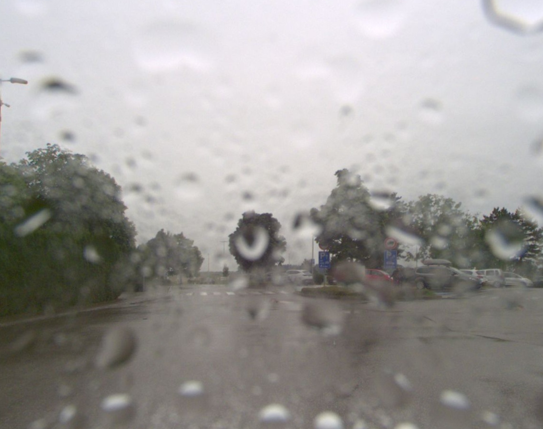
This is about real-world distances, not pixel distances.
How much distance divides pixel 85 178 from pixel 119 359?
69.6ft

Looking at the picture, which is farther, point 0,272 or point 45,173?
point 45,173

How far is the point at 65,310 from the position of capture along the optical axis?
1726 centimetres

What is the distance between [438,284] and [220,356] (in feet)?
91.3

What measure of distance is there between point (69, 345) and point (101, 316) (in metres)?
2.73

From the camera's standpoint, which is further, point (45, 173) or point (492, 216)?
point (492, 216)

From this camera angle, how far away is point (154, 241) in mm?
57959

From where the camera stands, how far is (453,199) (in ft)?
242

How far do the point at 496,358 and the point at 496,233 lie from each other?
6231 centimetres

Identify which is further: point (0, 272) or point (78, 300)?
point (78, 300)

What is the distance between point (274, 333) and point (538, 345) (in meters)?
5.25

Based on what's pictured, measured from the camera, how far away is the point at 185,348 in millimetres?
8623

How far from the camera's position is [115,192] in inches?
1757

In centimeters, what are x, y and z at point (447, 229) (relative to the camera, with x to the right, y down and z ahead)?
(2805, 255, 7470)

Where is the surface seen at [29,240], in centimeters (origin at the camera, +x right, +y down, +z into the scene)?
(-848, 93, 1623)

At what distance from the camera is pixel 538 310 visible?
15.3m

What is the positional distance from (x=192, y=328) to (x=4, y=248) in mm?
7372

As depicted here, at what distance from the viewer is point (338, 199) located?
23754mm

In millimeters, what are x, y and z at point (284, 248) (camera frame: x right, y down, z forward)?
(1219, 3307, 44827)

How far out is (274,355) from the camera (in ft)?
24.7

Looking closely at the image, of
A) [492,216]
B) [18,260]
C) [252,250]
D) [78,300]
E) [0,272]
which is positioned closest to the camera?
[0,272]

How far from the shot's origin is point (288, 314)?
14631 millimetres

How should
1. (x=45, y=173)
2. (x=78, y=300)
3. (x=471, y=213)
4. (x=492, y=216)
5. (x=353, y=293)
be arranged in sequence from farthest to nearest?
(x=492, y=216) → (x=471, y=213) → (x=45, y=173) → (x=353, y=293) → (x=78, y=300)
